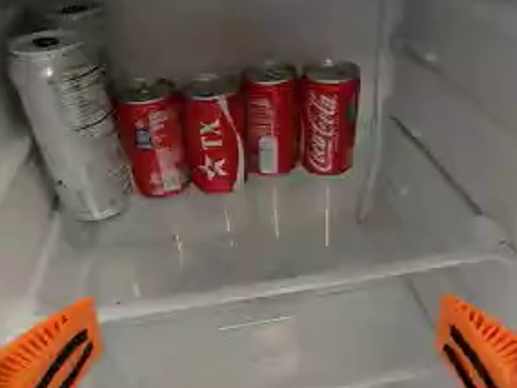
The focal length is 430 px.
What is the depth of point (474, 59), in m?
0.37
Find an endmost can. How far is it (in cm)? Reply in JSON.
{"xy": [55, 68], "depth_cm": 32.0}
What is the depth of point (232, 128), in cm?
39.2
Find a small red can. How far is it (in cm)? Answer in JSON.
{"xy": [212, 108], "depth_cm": 37.6}
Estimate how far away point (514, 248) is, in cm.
36.1
